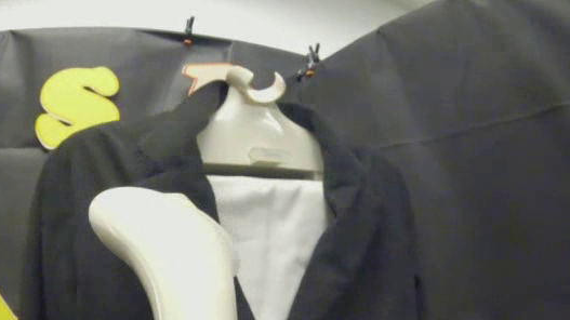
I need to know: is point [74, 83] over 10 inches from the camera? yes
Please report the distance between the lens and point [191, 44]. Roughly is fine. 34 inches
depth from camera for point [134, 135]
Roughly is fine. 11 inches
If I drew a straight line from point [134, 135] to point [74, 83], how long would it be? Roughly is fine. 20 inches
